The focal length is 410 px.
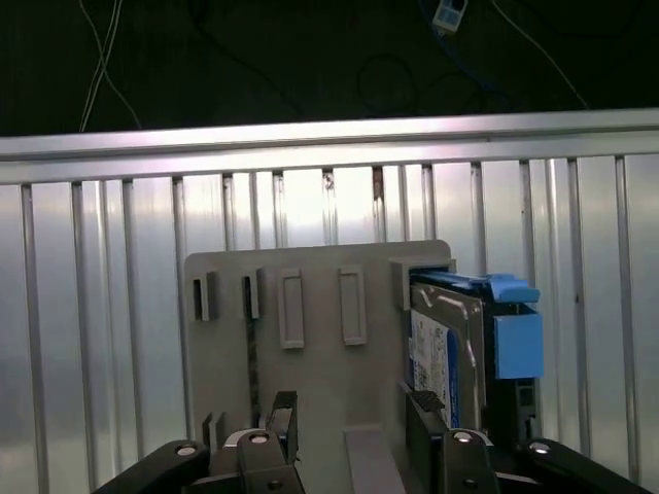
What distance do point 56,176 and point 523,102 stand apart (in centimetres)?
121.4

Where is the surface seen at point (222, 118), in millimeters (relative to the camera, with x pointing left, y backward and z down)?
(295, -1154, -376)

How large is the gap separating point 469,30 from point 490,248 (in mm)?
1079

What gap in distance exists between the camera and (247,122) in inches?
45.52

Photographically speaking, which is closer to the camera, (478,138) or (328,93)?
(478,138)

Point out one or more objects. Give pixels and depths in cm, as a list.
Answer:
- fixture (310, 310): 31.6 cm
- disk (450, 345): 20.8 cm

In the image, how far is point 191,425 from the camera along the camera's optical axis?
1.061ft

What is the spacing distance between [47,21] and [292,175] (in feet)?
4.140

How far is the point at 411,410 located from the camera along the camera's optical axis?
147mm

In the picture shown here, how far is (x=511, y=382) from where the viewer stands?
0.564ft

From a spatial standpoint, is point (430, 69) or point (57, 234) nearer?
point (57, 234)

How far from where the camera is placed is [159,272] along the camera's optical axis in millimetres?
323

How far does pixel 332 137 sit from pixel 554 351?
0.250 meters

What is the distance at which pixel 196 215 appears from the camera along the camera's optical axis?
324mm

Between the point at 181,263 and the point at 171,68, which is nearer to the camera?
the point at 181,263

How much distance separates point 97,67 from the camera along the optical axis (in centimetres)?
114.5

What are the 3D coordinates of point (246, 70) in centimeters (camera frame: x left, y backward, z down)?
(22.7, -115.1, -51.2)

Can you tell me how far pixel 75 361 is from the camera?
0.321 meters
